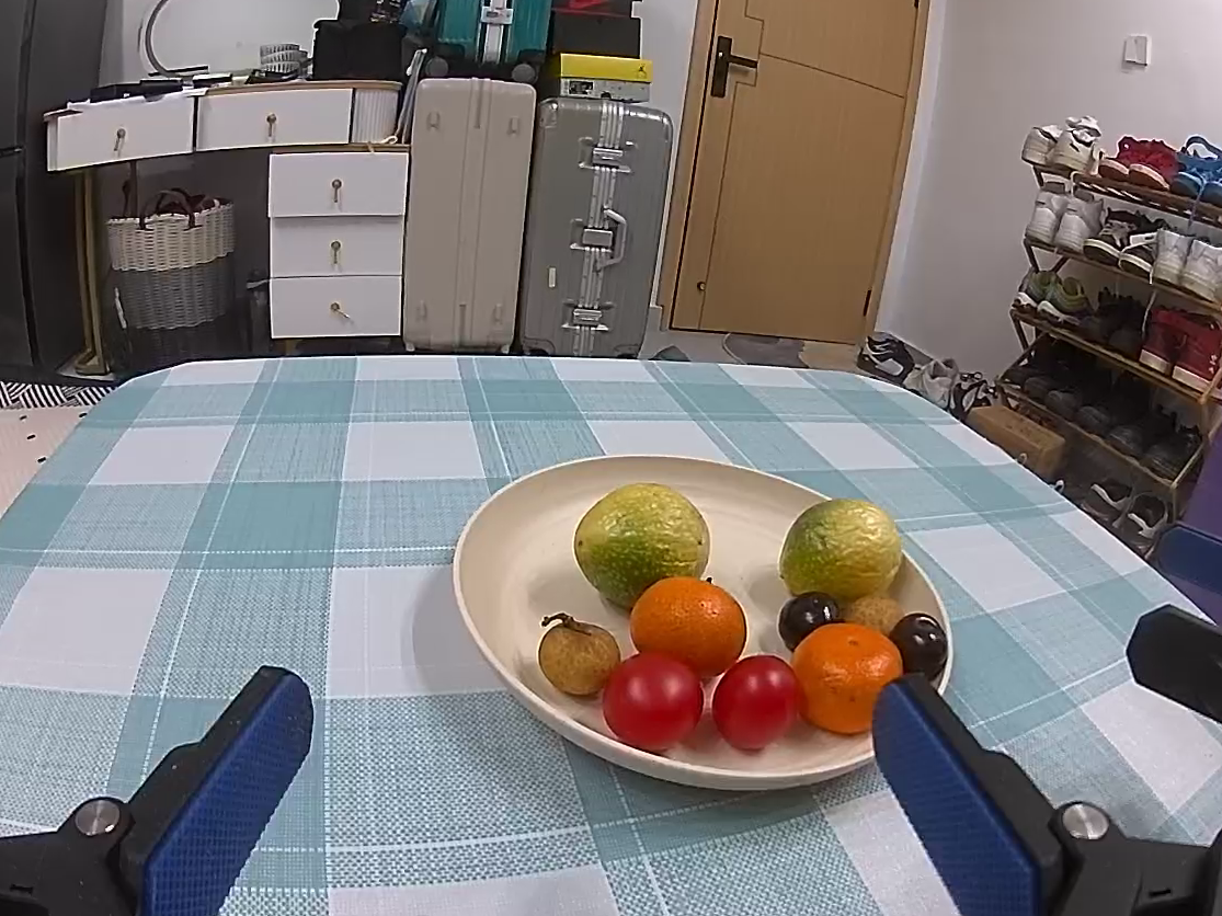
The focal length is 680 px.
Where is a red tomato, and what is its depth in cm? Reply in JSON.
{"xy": [649, 694], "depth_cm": 23.8}
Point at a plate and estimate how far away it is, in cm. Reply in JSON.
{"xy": [514, 570], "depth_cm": 33.2}
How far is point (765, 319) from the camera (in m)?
2.75
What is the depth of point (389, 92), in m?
1.62
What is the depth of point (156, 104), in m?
1.32
